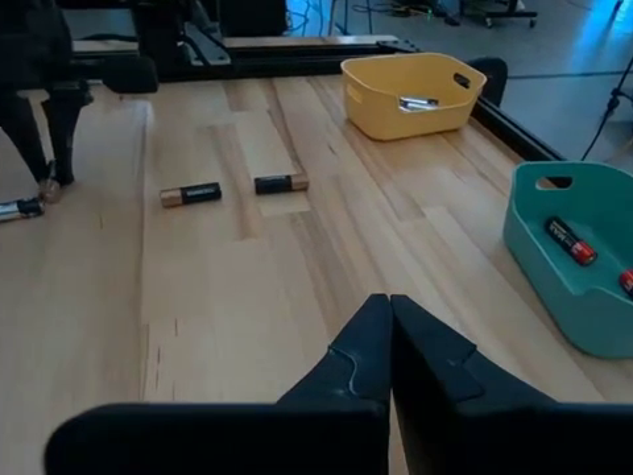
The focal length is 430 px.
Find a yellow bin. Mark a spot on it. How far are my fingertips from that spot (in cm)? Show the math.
Where the fingertips would meet: pixel (385, 313), depth: about 10.9 cm
Yellow bin: pixel (421, 74), depth: about 54.1 cm
Forward = object depth - fingertip depth = 54.1 - 10.9 = 43.2 cm
Right of the fingertips: about 8.7 cm
Down from the fingertips: about -22.8 cm
Total distance = sqrt(forward^2 + right^2 + down^2) = sqrt(43.2^2 + 8.7^2 + (-22.8)^2) = 49.6 cm
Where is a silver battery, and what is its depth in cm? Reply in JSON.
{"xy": [25, 209], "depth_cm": 32.9}
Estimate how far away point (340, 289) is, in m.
0.30
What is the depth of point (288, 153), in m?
0.44
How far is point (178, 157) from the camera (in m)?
0.42
